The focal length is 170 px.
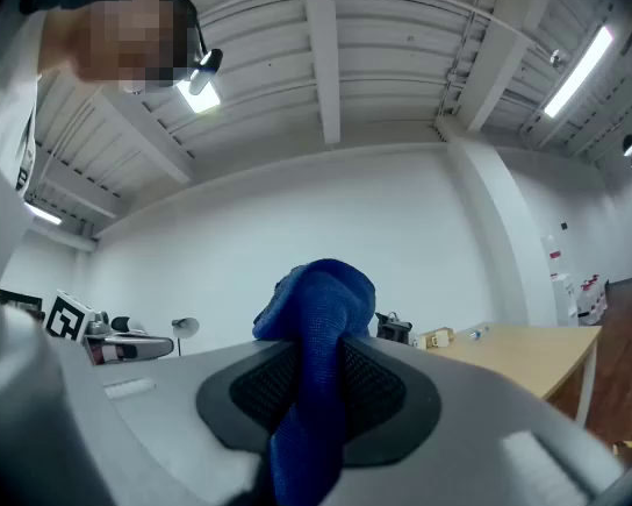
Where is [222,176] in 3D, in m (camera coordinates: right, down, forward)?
(-0.919, -0.740, 1.531)

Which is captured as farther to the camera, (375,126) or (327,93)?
(375,126)

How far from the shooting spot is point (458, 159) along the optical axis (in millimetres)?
1276

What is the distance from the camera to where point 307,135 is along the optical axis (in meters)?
1.53

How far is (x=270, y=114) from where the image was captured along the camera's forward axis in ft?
4.44

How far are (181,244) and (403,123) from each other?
8.346 ft

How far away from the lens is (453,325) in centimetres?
105.0

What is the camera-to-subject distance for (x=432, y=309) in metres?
1.10

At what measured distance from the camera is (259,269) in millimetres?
1331

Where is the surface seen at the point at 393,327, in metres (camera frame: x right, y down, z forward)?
(0.450, 0.442, 0.935)

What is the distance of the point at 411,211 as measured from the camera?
4.256 ft

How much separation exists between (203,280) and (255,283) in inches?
19.06

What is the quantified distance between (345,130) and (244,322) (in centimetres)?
193.3

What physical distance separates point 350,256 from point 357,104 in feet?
4.76

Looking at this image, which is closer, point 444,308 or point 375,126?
point 444,308

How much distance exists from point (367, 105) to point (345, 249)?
143.5 centimetres

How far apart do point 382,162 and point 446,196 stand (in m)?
0.66

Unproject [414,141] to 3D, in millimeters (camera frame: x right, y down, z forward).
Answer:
(947, -1093, 1388)

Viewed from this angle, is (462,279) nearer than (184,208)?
Yes

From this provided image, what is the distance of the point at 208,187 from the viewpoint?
5.149ft

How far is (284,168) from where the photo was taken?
1.54 meters
